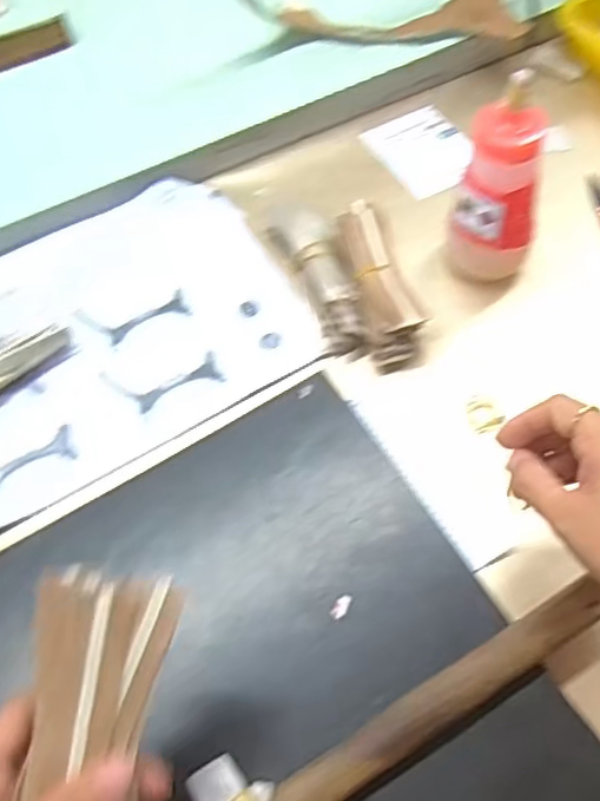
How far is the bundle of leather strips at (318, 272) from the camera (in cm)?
54.4
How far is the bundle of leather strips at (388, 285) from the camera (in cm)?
53.1
